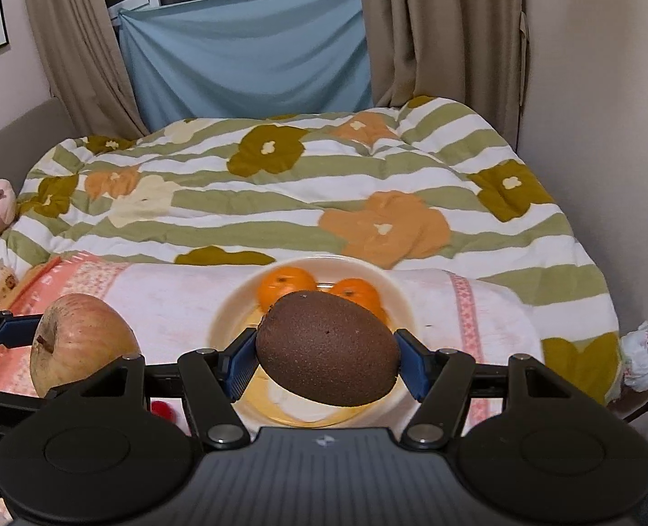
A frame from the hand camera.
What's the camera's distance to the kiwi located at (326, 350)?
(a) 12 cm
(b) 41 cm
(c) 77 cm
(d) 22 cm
a
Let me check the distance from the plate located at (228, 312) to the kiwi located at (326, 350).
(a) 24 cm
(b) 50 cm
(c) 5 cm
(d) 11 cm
a
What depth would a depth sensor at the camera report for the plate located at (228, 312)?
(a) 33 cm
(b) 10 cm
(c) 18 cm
a
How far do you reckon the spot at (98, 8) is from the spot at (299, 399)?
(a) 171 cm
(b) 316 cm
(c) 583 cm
a
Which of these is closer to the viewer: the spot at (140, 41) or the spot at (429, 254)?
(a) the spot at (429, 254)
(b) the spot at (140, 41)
a
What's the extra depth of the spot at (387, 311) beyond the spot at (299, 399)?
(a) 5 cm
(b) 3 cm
a
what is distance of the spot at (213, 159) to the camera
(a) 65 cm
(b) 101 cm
b
